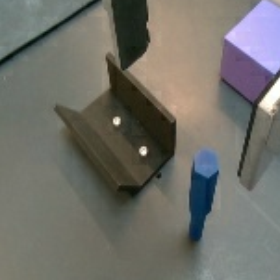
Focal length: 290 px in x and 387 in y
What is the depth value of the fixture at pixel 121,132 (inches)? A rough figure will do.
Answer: 15 inches
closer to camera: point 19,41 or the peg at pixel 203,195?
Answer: the peg at pixel 203,195
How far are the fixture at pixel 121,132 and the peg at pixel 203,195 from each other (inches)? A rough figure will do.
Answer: 6 inches
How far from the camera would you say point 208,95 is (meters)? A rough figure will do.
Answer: 0.40 meters
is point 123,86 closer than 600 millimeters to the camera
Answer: yes
